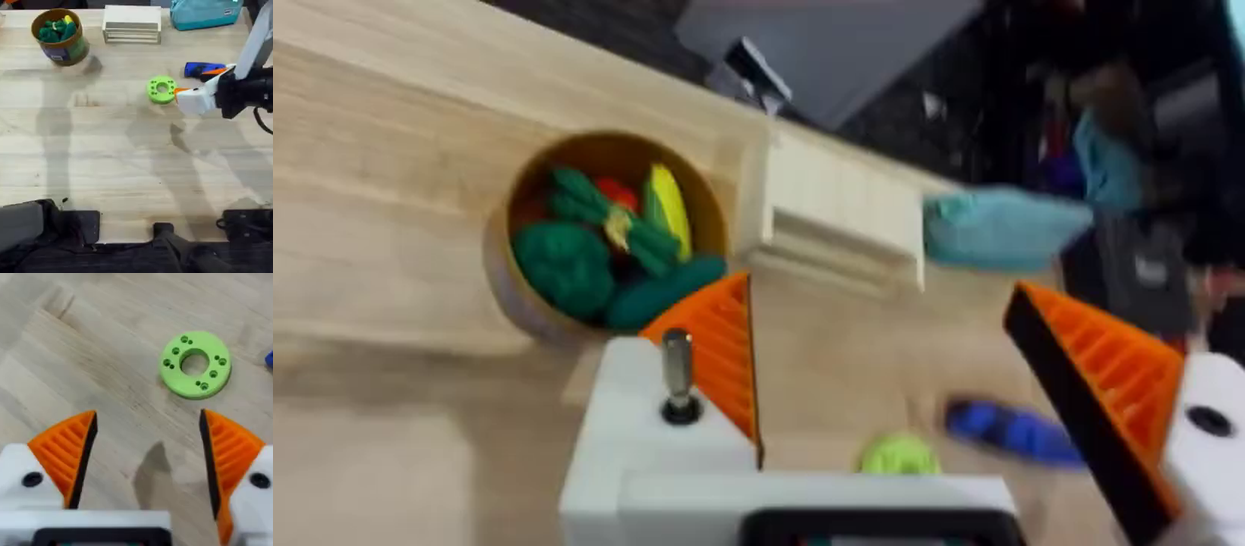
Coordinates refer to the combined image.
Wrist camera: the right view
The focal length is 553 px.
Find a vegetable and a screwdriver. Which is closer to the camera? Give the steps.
Vegetable: at (564, 265), depth ~ 31.6 cm
Screwdriver: at (1015, 433), depth ~ 56.2 cm
Depths: 31.6 < 56.2
Answer: vegetable
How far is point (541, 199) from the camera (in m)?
0.364
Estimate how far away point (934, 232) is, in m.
0.591
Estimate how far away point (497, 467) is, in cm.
35.4
